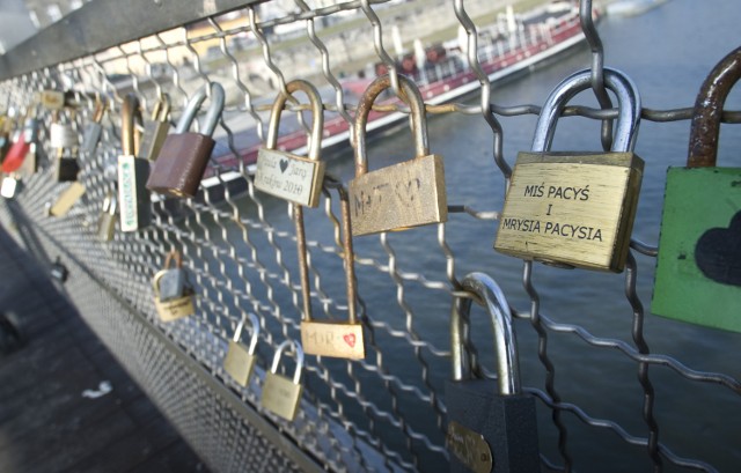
Prompt: I want the one farther from the camera, the brown padlock at pixel x=188, y=148 or the padlock at pixel x=576, y=189.
Response: The brown padlock is more distant.

Prompt: camera to the surface at x=522, y=190 distance pls
Response: Somewhere near 29.7 centimeters.

Prompt: Is the surface at x=623, y=119 more in the foreground than the padlock shackle at pixel x=499, y=330? Answer yes or no.
Response: yes

Prompt: The surface at x=433, y=205 — depth?
Response: Estimated at 31.5 centimeters.

Prompt: Tell me the distance from the camera to the surface at x=382, y=182.
Response: Approximately 33.7 centimeters.

